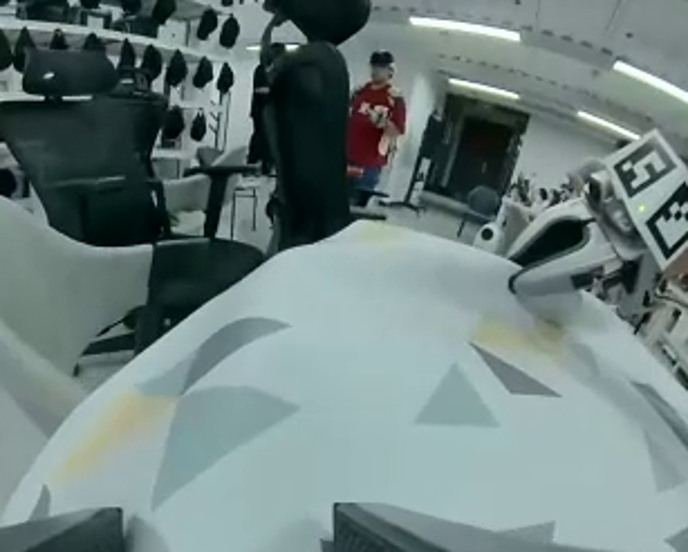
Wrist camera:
Between the spot at (x=157, y=95) and the white chair at pixel (x=10, y=272), the distance is 195.2 centimeters.
The white chair at pixel (x=10, y=272) lies at roughly 23.0 centimeters from the camera.
Of the spot at (x=359, y=342) and the spot at (x=142, y=46), the camera is closer to the spot at (x=359, y=342).
The camera is separated from the spot at (x=12, y=366) by 14.3 centimeters.
The estimated depth of the spot at (x=234, y=355) from the camera is 16.0 centimeters.
